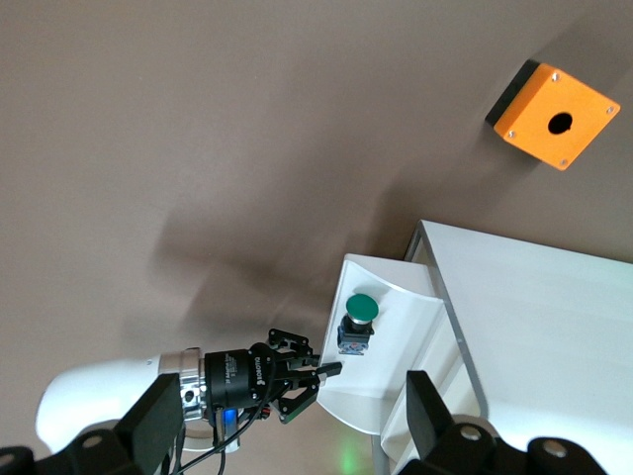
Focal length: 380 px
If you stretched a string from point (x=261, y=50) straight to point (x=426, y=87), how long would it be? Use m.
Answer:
That's roughly 0.18 m.
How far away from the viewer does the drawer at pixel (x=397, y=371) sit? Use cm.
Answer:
54 cm, roughly.
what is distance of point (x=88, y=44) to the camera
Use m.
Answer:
0.40 m or so.
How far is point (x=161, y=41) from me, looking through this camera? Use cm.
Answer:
Approximately 40 cm.
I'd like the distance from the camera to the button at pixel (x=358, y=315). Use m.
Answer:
0.44 m from the camera.
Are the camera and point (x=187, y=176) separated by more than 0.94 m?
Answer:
no
